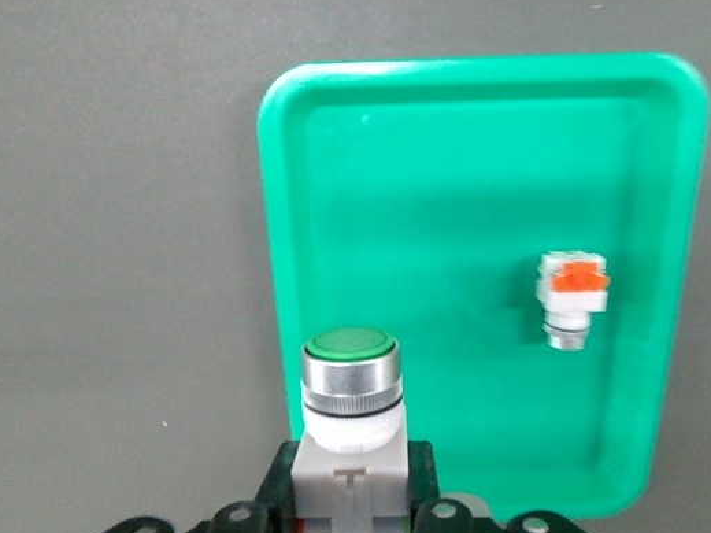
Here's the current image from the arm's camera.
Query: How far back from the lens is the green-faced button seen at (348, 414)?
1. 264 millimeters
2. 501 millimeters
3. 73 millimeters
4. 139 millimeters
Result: 4
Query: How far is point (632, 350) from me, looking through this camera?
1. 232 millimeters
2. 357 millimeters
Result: 2
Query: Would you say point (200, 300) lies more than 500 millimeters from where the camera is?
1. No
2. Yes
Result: 1
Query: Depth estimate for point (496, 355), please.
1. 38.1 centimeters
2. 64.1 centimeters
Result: 1
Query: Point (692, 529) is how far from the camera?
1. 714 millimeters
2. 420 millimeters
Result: 2
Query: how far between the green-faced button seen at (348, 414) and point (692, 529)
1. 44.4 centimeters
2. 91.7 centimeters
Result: 1
